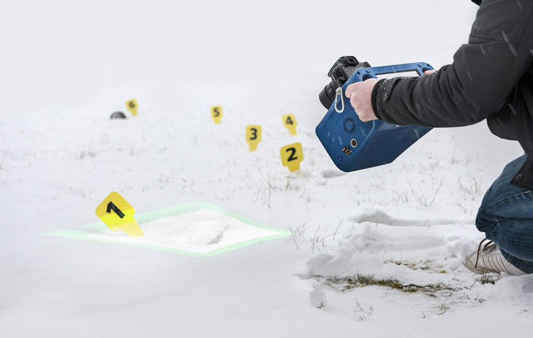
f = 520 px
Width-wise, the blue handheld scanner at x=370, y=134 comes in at 0.23 m.
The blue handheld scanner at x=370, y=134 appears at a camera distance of 1.35 m.
